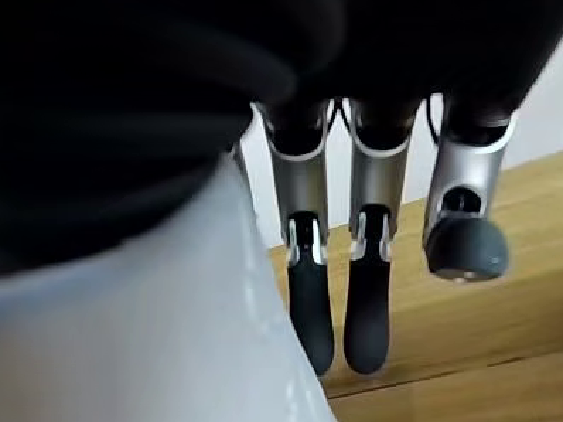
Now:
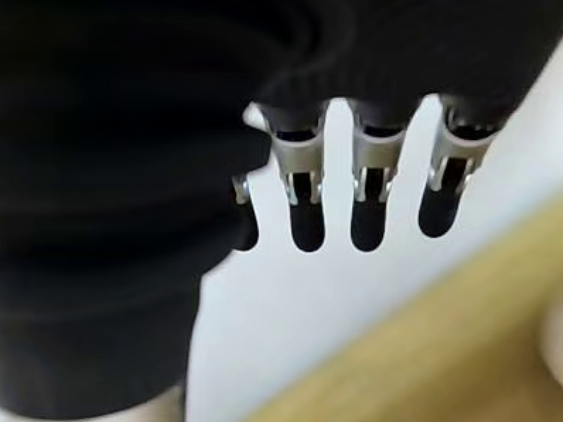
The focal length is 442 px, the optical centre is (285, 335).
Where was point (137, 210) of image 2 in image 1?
on the gripper
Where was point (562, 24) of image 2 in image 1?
on the gripper
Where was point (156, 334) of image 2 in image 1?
on the gripper
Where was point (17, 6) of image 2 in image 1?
on the gripper
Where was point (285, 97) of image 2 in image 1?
on the gripper
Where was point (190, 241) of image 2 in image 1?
on the gripper
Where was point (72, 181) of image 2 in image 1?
on the gripper
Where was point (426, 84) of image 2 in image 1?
on the gripper
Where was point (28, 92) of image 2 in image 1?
on the gripper
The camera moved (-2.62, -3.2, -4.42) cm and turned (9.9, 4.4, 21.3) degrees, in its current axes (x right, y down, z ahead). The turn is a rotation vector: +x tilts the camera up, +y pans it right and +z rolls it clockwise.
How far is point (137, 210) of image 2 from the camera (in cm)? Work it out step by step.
In image 1: it moves with the camera, so can't triangulate
Depth ≈ 5.2 cm
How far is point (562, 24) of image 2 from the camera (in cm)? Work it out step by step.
In image 1: it moves with the camera, so can't triangulate
Depth ≈ 5.9 cm
